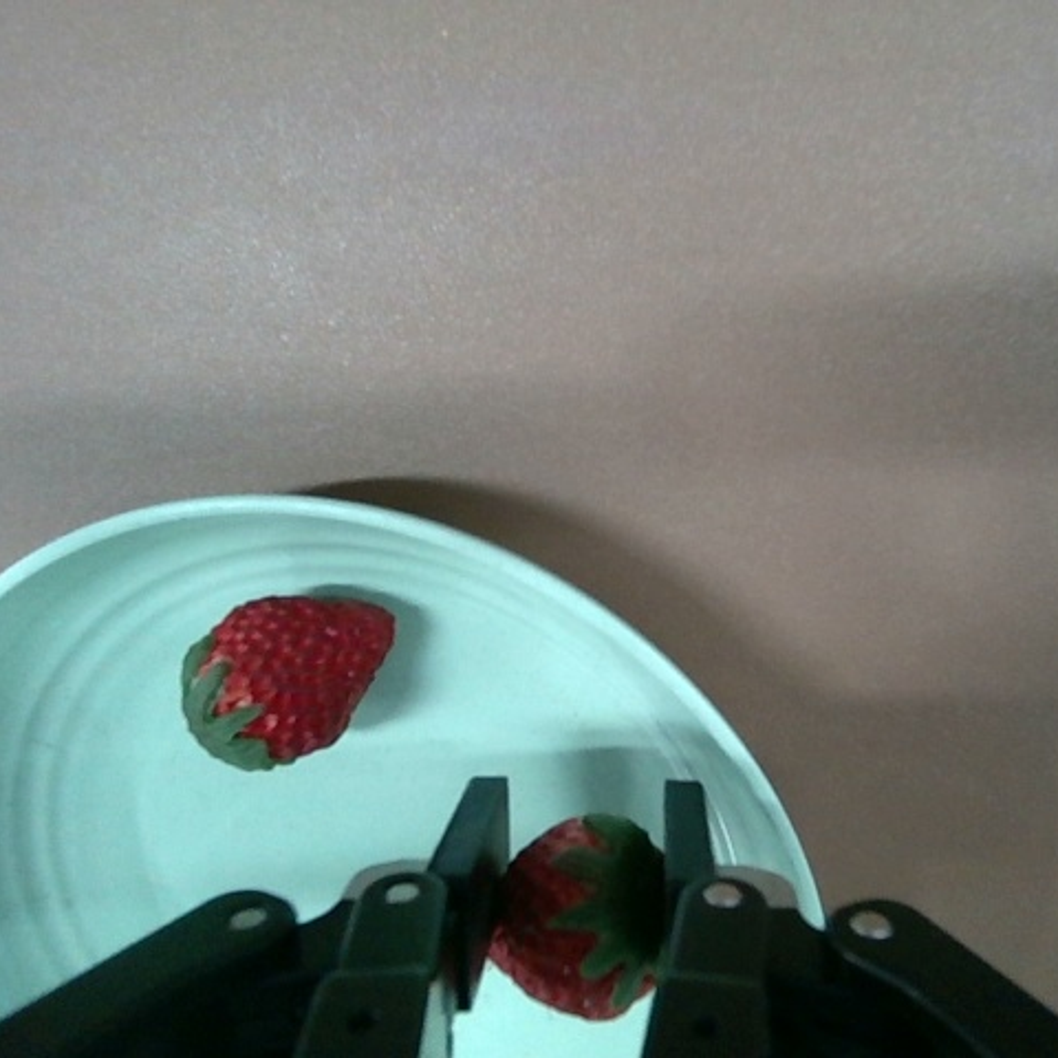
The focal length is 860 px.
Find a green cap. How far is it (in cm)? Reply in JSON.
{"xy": [633, 900], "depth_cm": 14.3}
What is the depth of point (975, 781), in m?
0.170
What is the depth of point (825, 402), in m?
0.155
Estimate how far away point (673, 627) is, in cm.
17.0
